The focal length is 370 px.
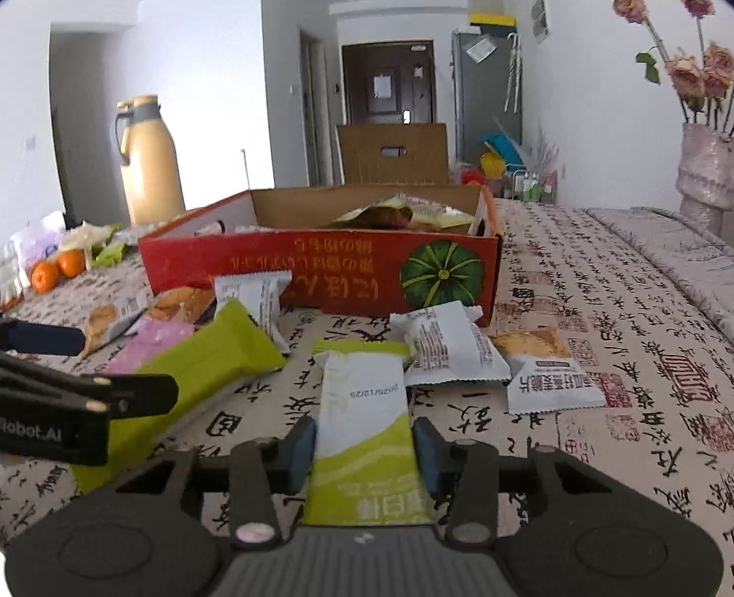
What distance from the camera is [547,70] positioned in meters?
1.753

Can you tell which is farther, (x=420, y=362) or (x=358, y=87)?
(x=358, y=87)

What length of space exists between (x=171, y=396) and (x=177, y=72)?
3.459m

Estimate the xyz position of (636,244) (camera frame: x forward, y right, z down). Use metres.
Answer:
(0.433, 0.396, -0.092)

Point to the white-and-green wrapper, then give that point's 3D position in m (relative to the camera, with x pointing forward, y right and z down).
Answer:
(364,411), at (0.138, -0.001, 0.044)

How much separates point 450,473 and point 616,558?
53 mm

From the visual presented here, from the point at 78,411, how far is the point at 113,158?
4084mm

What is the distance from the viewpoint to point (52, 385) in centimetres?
8.6

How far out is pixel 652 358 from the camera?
8.38 inches

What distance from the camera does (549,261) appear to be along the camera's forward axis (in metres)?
0.388

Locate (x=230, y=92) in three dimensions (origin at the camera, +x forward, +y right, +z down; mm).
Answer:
(2507, -1087, -1700)

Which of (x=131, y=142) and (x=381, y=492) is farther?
(x=131, y=142)

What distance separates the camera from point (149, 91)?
2560 millimetres

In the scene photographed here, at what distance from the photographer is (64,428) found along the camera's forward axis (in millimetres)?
71

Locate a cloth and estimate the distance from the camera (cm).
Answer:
[611,298], 30.2 cm

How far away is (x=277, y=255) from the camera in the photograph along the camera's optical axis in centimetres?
27.6

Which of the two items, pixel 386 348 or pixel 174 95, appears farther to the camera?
pixel 174 95

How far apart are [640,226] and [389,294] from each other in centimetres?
56.6

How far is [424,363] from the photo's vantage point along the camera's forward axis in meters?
0.197
